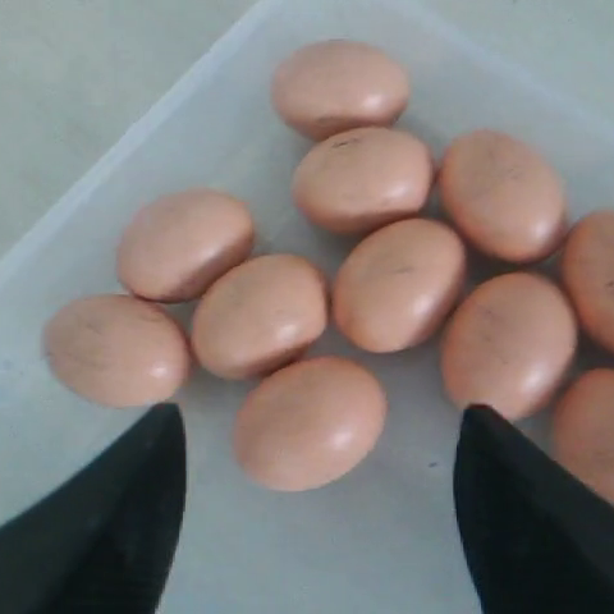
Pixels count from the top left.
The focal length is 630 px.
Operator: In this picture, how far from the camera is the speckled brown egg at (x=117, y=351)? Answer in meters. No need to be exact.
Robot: Somewhere near 0.23 meters.
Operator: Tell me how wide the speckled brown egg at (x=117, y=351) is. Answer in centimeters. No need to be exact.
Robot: Probably around 5 centimeters.
